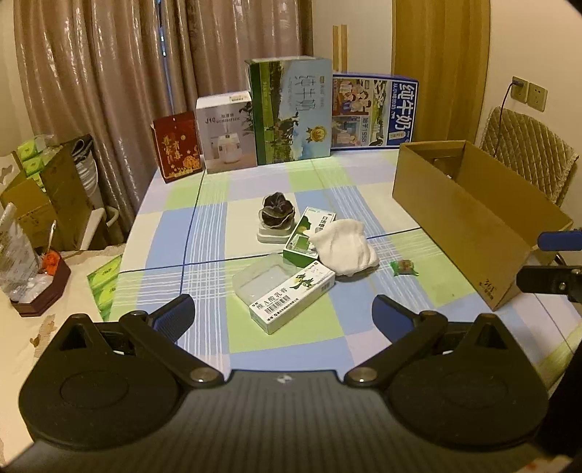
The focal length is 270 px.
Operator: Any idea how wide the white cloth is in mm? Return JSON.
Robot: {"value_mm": 78}
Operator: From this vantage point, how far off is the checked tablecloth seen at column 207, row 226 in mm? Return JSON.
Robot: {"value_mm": 509}
